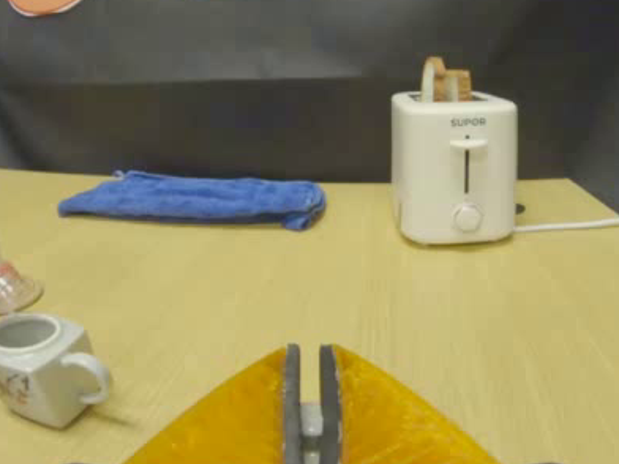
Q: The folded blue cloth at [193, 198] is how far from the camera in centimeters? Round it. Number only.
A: 66
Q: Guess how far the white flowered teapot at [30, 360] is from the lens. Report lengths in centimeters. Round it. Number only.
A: 23
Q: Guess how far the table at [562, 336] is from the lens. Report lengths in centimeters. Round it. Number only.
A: 33
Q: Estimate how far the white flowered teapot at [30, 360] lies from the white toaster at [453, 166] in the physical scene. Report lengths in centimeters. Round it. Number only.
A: 42
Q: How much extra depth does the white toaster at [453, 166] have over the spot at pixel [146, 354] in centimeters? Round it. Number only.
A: 14
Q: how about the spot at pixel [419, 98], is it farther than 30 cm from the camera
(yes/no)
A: yes
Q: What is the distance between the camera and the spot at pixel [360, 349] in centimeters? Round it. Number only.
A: 35
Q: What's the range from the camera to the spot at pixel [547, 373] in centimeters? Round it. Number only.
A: 29
